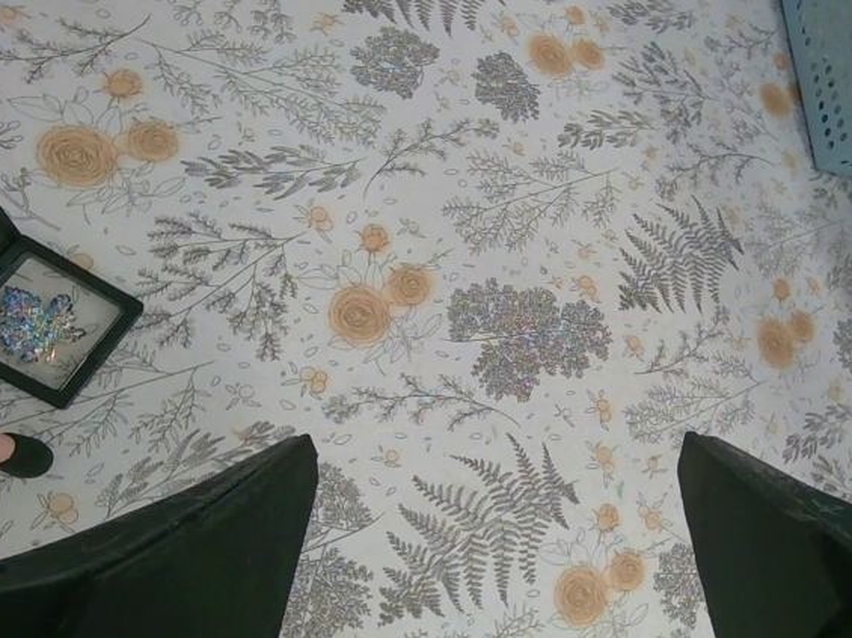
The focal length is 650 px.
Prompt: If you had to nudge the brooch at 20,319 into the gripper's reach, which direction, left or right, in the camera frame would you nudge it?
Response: Right

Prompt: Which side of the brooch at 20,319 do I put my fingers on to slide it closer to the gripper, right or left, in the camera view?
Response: Left

